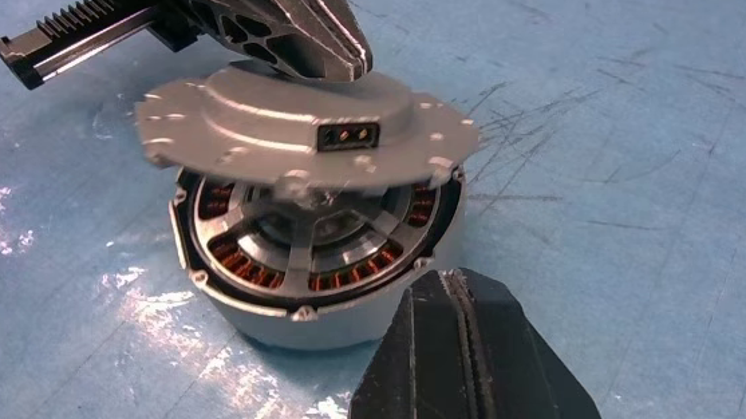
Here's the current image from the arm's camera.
Ranking the round grey metal lid and the small shiny silver spoked rotor by depth, the farther comes out as the small shiny silver spoked rotor.
The longest visible dimension of the round grey metal lid is eight centimetres.
